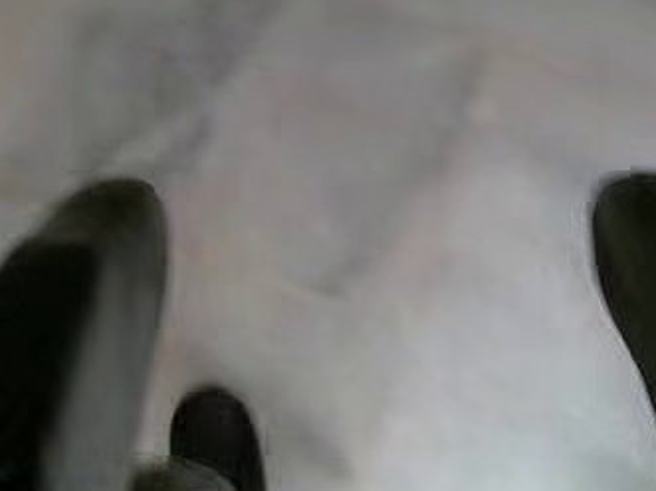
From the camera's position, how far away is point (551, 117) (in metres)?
0.675

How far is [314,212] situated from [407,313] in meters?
0.111

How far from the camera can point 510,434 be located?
65.2 centimetres

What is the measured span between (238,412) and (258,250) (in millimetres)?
130

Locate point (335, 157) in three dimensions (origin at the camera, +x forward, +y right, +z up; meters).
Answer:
(0.670, 0.006, 0.074)

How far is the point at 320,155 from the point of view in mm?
671

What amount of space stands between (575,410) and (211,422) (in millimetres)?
284

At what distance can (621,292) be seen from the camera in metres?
0.097

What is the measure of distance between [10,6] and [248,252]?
342mm

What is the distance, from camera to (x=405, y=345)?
25.90 inches

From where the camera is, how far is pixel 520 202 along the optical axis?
665 mm

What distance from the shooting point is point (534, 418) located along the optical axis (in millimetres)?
653

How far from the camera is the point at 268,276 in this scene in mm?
663

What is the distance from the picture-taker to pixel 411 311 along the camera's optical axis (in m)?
0.660

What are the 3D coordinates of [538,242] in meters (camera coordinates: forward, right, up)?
(0.662, 0.169, 0.003)

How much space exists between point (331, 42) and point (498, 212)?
0.201 meters

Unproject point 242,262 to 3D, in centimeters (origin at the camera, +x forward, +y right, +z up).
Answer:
(66.5, -7.0, -1.4)

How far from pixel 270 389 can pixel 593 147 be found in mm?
331
